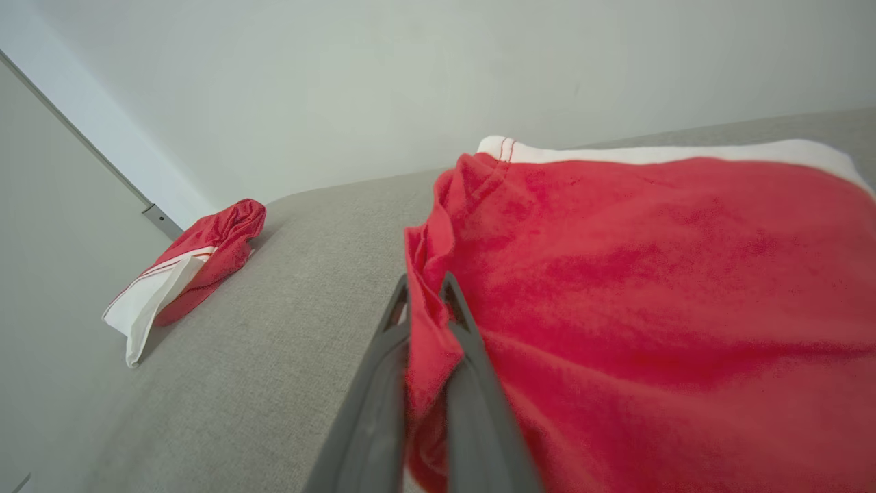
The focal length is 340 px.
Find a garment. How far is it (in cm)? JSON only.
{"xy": [208, 252], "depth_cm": 38.5}
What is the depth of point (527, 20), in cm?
39.8
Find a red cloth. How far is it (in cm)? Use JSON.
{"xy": [223, 230], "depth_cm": 39.6}
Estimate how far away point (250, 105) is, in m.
0.69
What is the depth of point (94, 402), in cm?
32.2
